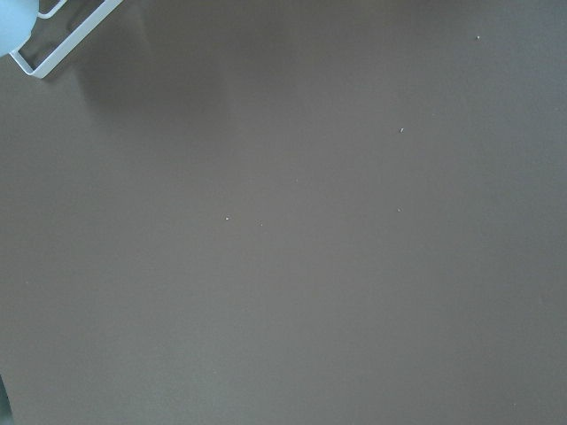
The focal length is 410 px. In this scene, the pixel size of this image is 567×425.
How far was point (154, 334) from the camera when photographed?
1.209 feet

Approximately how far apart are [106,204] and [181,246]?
0.075m

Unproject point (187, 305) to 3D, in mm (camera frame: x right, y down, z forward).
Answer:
(-85, 80, 363)

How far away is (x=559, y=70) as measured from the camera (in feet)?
1.042

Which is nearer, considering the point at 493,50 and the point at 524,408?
the point at 493,50

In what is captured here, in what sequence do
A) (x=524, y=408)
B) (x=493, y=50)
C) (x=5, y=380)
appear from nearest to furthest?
(x=493, y=50) < (x=524, y=408) < (x=5, y=380)

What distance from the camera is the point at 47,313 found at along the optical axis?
14.74 inches

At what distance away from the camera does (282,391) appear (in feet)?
1.199

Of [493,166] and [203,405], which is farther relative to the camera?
[203,405]

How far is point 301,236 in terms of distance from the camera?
0.348m

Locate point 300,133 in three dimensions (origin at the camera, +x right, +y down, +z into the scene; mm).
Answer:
(14, -67, 338)

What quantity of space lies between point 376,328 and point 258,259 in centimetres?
11.7

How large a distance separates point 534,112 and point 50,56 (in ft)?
1.291

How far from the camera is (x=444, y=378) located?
353mm

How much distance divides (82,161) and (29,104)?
6.7cm

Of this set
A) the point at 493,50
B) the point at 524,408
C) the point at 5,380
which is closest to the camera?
the point at 493,50

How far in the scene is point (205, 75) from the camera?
1.112 feet

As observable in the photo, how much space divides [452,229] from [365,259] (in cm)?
7.4

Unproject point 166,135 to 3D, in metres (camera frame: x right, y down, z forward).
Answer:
(-0.098, -0.067, 0.347)

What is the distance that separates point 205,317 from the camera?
0.363 meters

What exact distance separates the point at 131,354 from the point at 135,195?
145mm

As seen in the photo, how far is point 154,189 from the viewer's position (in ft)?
1.159

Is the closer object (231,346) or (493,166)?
(493,166)
